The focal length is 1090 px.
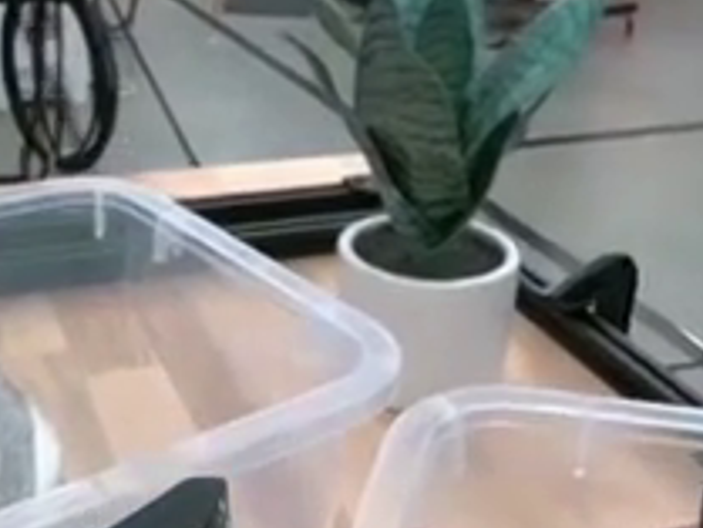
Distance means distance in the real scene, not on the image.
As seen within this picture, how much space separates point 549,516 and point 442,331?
0.246 meters

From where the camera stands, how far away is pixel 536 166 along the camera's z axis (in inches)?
142.35

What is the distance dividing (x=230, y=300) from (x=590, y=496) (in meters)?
0.152

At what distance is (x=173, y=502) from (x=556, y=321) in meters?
0.584

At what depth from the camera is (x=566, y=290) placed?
0.665 metres

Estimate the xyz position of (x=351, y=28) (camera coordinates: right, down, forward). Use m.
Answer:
(0.001, -0.111, 0.529)

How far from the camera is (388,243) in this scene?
0.589 m

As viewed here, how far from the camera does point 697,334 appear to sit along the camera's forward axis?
2628mm

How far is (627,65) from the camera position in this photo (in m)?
4.922

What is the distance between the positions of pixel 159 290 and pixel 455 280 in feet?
0.604

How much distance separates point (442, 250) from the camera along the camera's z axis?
0.565 metres

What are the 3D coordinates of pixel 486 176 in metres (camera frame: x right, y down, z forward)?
(0.068, -0.043, 0.550)

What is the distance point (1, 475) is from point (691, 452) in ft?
0.672

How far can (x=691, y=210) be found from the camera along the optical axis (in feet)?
11.039

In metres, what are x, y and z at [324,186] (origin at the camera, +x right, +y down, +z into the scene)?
(-0.019, -0.057, 0.828)

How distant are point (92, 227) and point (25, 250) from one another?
2.9 cm

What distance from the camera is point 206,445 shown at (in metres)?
0.277

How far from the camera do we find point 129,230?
1.454 feet
